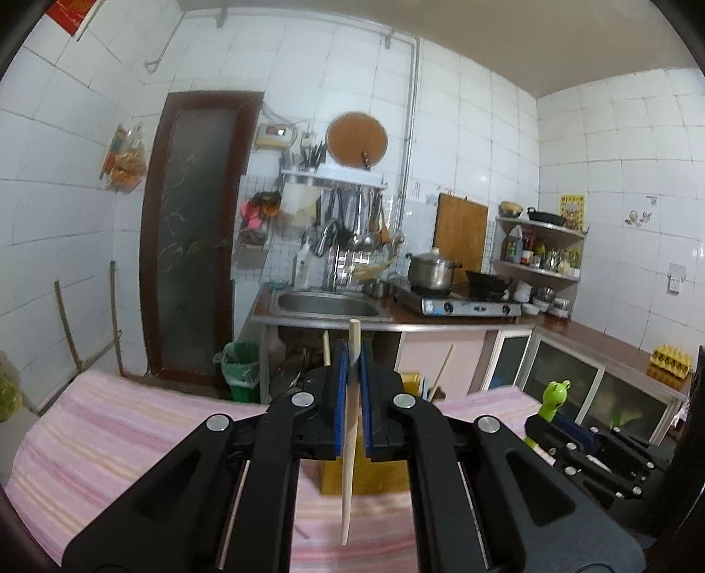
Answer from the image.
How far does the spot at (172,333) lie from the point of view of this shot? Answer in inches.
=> 56.8 in.
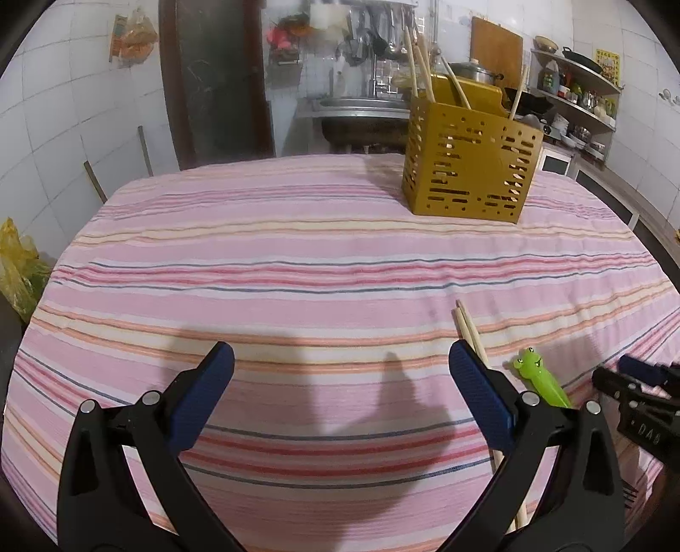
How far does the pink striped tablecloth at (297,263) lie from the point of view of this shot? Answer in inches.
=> 8.6 in.
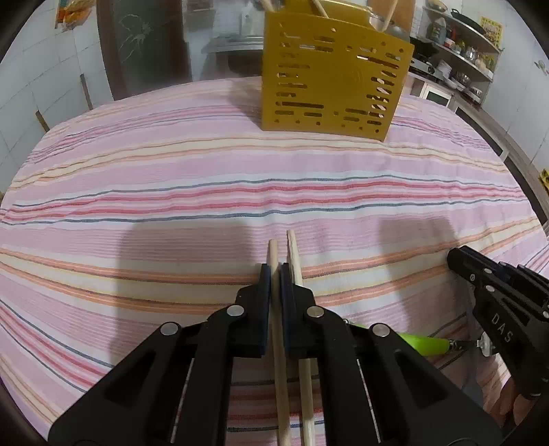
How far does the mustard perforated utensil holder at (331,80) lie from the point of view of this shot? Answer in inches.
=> 6.6 in.
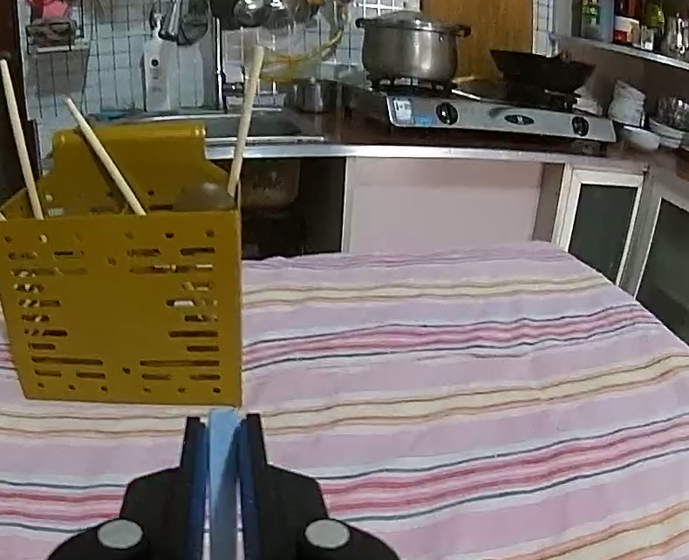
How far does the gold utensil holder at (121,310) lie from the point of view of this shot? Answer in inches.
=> 11.6 in.
